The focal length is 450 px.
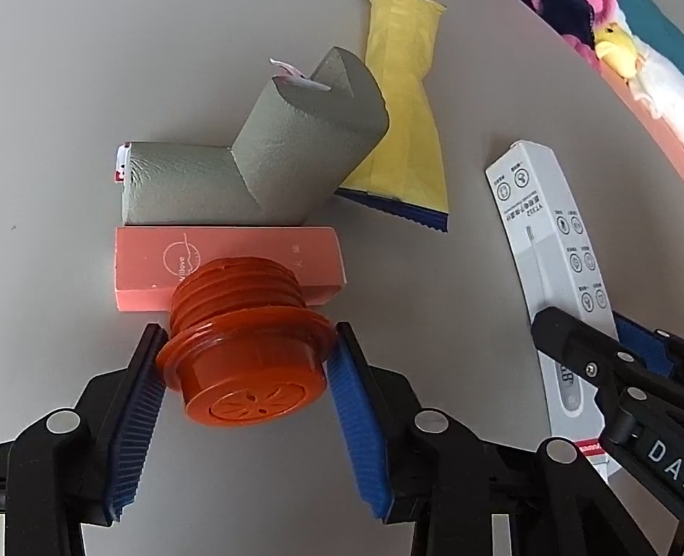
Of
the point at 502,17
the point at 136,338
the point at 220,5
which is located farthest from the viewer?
the point at 502,17

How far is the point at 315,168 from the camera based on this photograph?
10.8cm

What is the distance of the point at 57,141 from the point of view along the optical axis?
12.4 centimetres

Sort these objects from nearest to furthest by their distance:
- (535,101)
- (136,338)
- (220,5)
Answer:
1. (136,338)
2. (220,5)
3. (535,101)

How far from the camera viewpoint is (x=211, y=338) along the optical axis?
9.0 cm

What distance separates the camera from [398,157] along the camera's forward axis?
15.8cm

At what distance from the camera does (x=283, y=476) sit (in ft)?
0.396

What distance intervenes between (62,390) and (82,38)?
5.57 inches

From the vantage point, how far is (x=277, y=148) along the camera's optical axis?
0.334ft

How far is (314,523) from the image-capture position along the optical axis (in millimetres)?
119

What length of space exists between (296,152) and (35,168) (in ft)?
0.300

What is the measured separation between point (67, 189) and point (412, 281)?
0.124m

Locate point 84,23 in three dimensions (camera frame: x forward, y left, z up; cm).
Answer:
(14.4, 10.6, 11.0)

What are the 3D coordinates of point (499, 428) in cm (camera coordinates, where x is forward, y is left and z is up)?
(15.7, -6.3, -5.7)

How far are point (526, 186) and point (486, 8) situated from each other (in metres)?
0.199

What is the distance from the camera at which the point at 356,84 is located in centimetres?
10.4

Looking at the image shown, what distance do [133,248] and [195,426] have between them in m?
0.053

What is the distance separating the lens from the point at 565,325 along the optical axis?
0.515 ft

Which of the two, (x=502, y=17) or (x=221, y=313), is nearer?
(x=221, y=313)

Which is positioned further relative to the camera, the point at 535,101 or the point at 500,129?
the point at 535,101

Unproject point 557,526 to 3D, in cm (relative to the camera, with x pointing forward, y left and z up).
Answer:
(5.8, -3.7, -4.0)

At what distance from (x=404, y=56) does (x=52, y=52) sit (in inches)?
5.79
